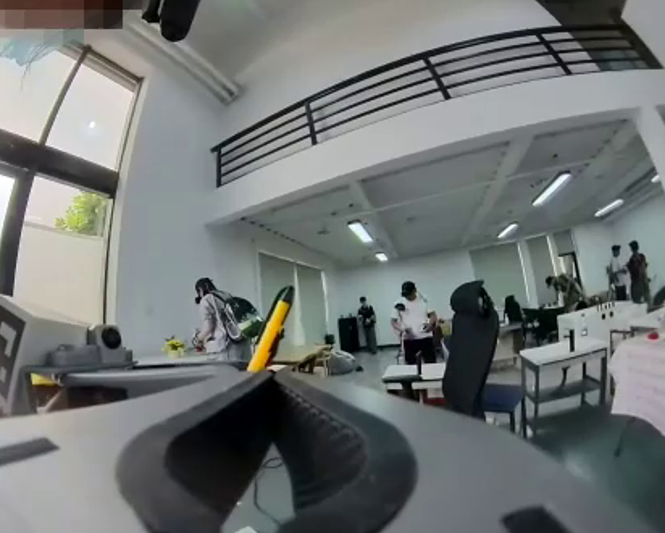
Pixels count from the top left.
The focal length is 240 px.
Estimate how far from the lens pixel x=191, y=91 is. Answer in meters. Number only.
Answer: 2.551
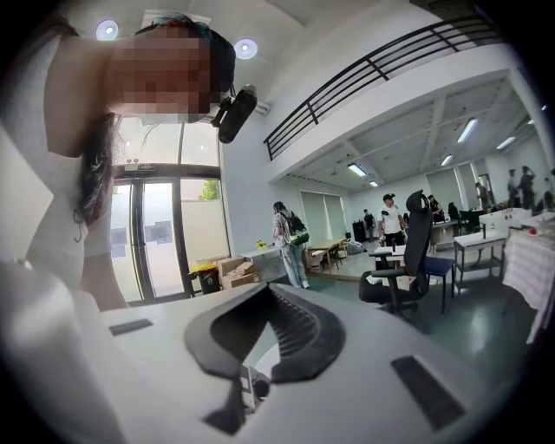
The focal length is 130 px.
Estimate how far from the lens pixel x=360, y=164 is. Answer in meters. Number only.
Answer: 2.865
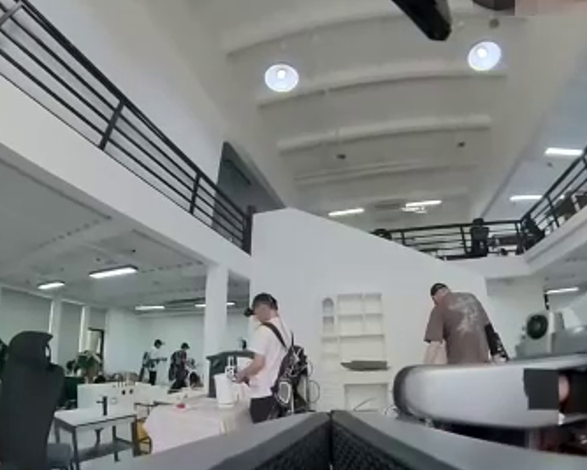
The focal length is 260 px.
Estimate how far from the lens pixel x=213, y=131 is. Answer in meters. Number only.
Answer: 4.138
